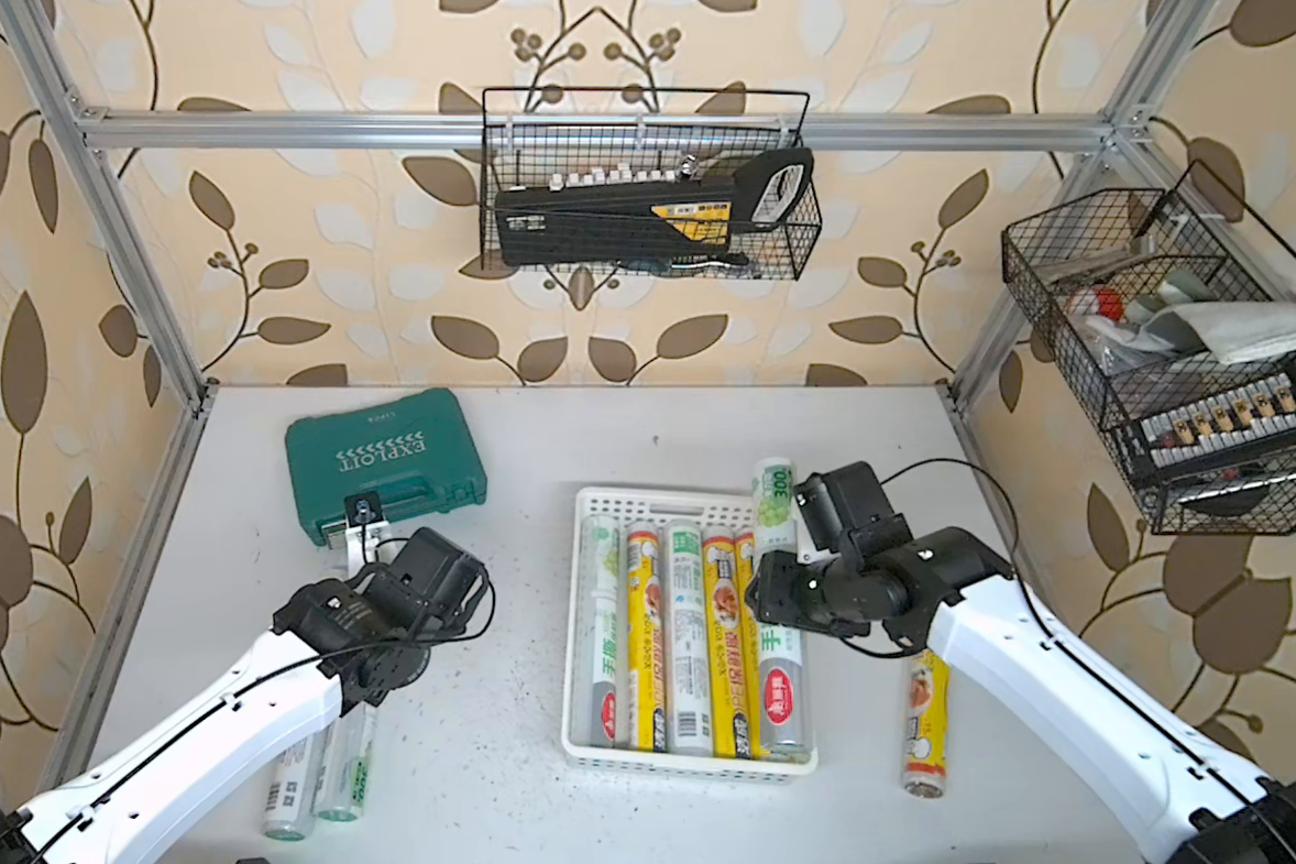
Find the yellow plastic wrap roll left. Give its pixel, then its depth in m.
(647, 561), 0.993 m
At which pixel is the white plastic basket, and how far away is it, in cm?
(677, 501), 100.2 cm
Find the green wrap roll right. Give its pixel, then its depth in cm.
(784, 706), 74.8 cm
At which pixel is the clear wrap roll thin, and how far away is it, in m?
(344, 746), 0.847 m
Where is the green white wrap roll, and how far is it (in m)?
(689, 570), 0.975 m
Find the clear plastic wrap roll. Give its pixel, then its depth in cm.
(288, 813), 81.0 cm
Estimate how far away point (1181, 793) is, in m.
0.43
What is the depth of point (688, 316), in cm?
115.4
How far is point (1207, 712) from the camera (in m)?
0.83
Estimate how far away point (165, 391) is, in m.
1.22
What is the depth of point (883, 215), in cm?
103.1
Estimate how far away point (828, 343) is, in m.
1.20
